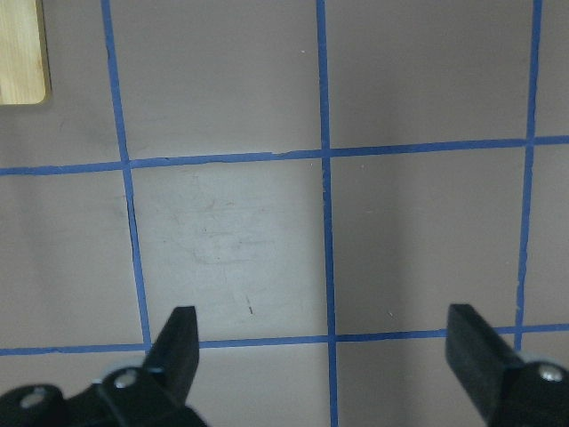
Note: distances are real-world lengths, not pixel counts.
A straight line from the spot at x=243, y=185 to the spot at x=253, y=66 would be 136 mm long.
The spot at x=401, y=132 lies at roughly 488 mm from the camera.
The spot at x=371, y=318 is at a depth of 513 mm.
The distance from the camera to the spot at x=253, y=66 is 468 mm.
